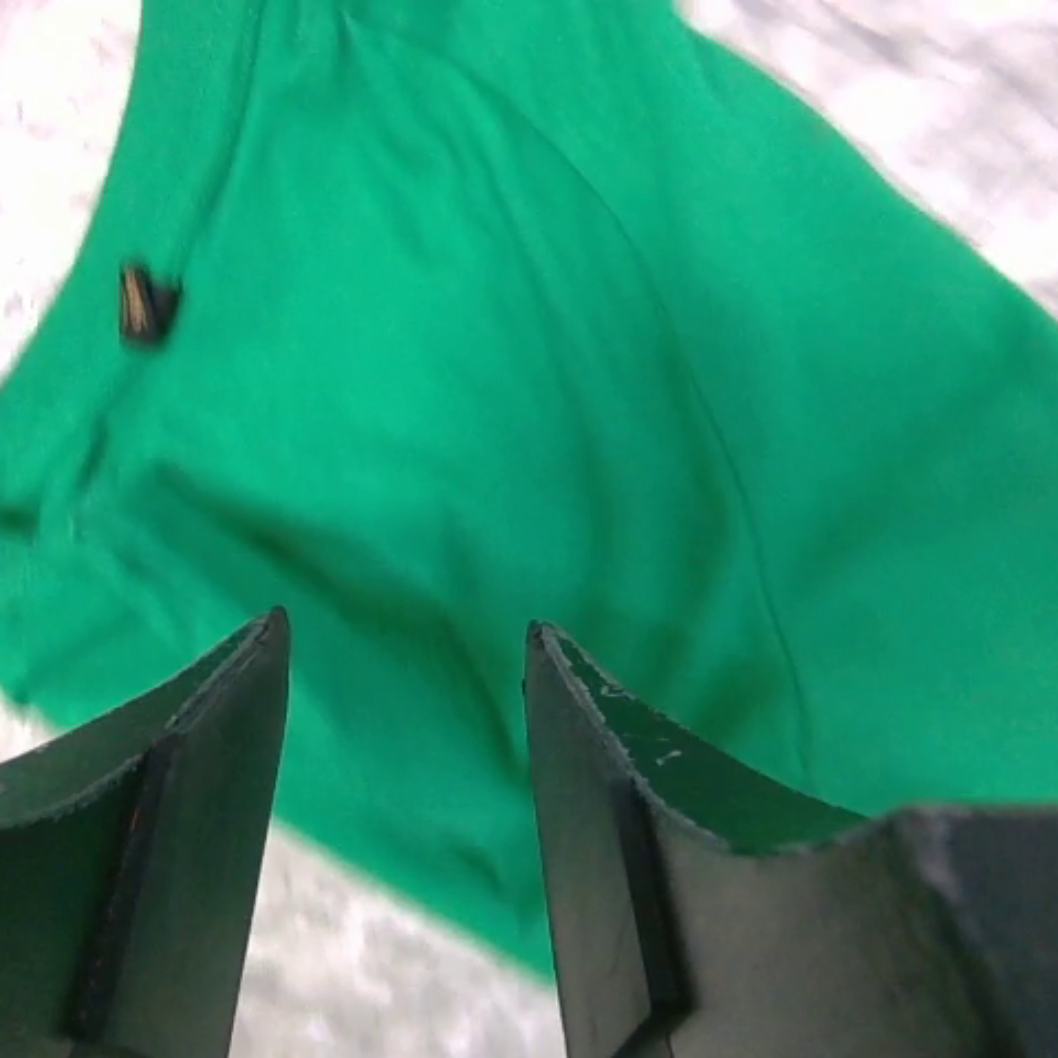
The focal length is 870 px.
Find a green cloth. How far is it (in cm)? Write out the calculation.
Location: (563, 331)
Opposite edges: (400, 889), (795, 101)
Apparent span = √((795 − 400)² + (889 − 101)²) = 881 px
Actual span ≈ 21.3 cm
Distance = focal length × actual span / apparent span = 870 × 21.3 / 881 = 21.0 cm
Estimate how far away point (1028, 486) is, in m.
0.19
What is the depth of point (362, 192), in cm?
19.1
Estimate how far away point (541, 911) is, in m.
0.23
